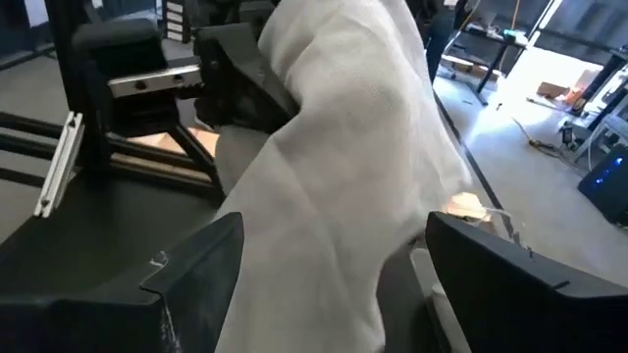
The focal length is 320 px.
From where the picture was taken, the spot at 616,102 is about 3.038 m away.
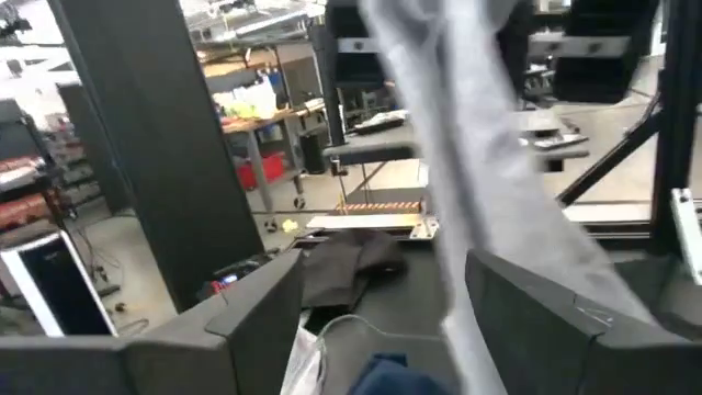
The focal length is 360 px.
From where the picture was taken, the spot at 6,168 is about 2.430 m away.
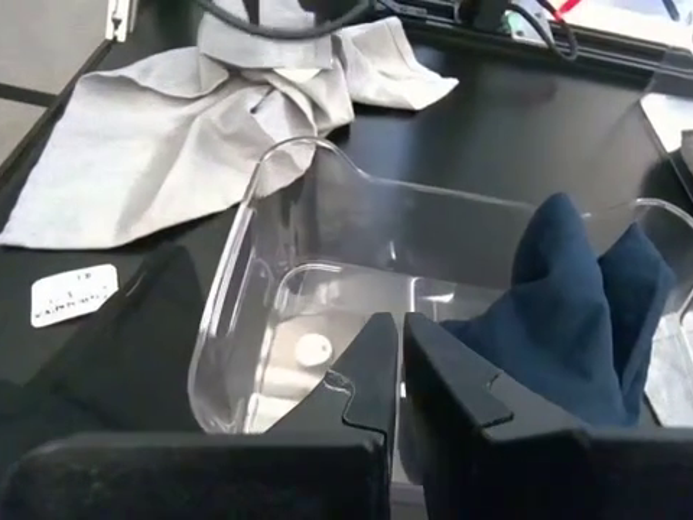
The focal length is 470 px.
From where the picture was taken, the spot at 654,321 is about 0.260 m away.
